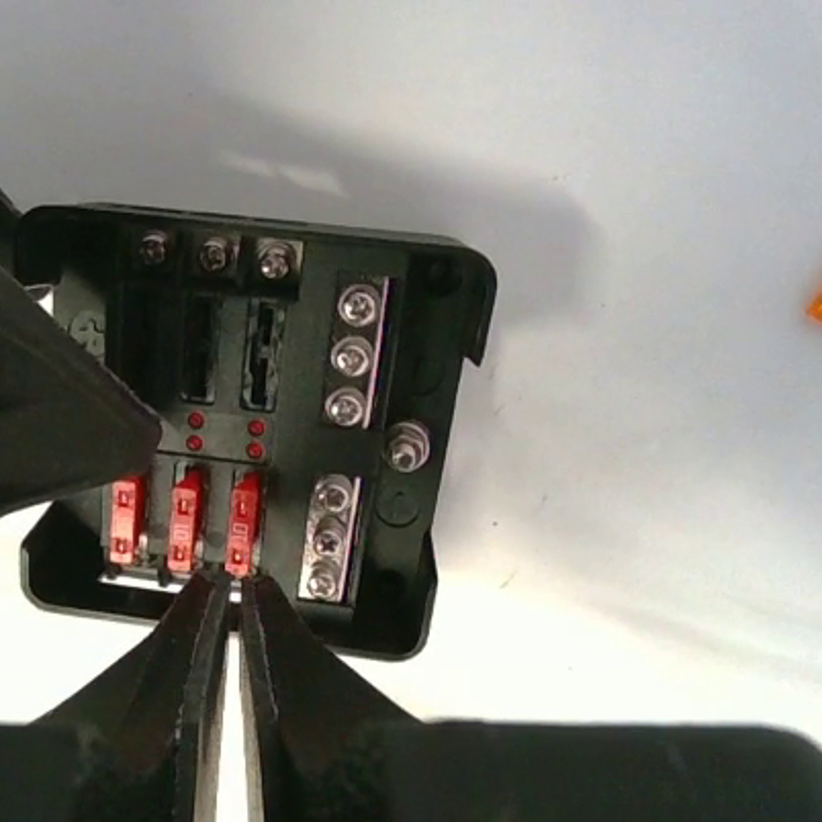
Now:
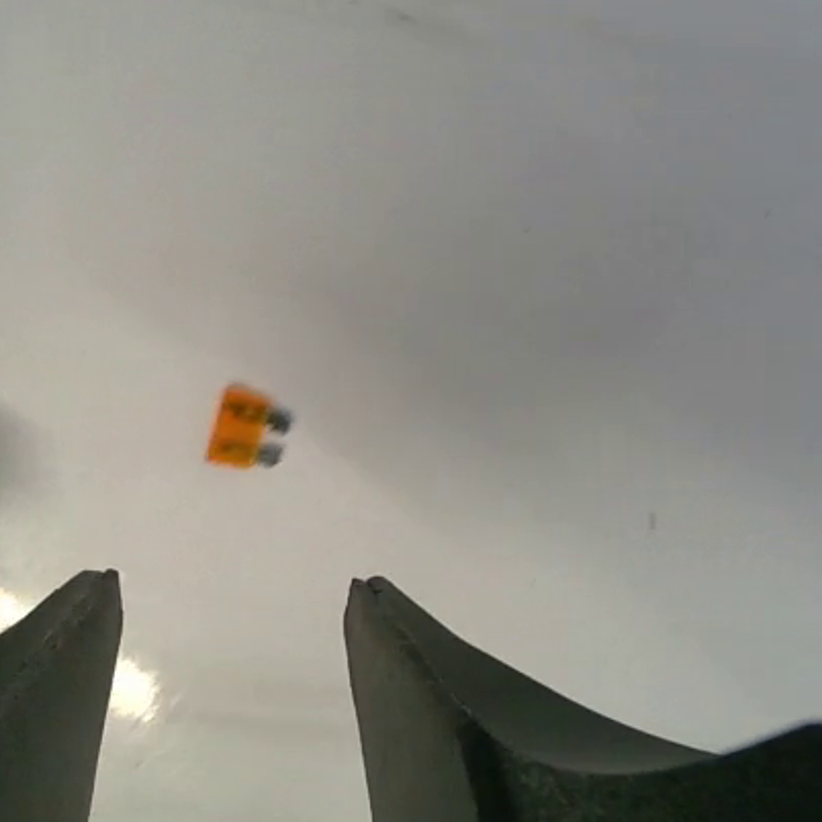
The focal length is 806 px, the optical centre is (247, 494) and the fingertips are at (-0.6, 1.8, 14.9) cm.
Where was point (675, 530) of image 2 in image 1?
out of view
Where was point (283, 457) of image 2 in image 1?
out of view
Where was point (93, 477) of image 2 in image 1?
[652, 310]
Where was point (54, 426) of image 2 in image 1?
[629, 237]
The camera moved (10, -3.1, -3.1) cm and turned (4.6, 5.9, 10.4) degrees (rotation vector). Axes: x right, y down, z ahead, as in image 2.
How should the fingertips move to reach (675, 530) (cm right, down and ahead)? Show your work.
In image 1: out of view, so can't triangulate
Depth ≈ 21.5 cm
Right of the camera = (x − centre x) × depth / focal length = (675 − 247) × 21.5 / 806 = 11.4 cm
Down from the camera = (y − centre y) × depth / focal length = (530 − 494) × 21.5 / 806 = 1.0 cm
From the fingertips = (right, down, depth) − fingertips = (11.4, 1.0, 21.5) − (-0.6, 1.8, 14.9) = (12.0, -0.8, 6.6) cm
Between the fingers? no
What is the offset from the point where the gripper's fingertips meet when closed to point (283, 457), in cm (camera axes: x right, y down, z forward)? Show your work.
In image 1: out of view, so can't triangulate
Depth ≈ 20.7 cm
Right of the camera = (x − centre x) × depth / focal length = (283 − 247) × 20.7 / 806 = 0.9 cm
Down from the camera = (y − centre y) × depth / focal length = (457 − 494) × 20.7 / 806 = -1.0 cm
From the fingertips = (right, down, depth) − fingertips = (0.9, -1.0, 20.7) − (-0.6, 1.8, 14.9) = (1.5, -2.8, 5.8) cm
Between the fingers? no
